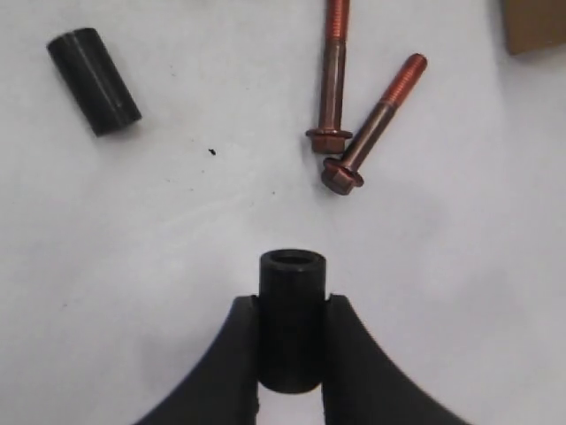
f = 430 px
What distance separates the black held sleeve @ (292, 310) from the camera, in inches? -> The black held sleeve @ (292, 310) has a depth from the camera of 4.1 inches.
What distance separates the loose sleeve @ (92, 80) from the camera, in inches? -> The loose sleeve @ (92, 80) has a depth from the camera of 5.7 inches.
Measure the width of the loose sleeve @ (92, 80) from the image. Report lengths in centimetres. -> The width of the loose sleeve @ (92, 80) is 1.8 centimetres.
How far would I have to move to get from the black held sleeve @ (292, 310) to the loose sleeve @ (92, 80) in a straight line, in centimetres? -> Measured in 3D, the distance from the black held sleeve @ (292, 310) to the loose sleeve @ (92, 80) is 10.1 centimetres.
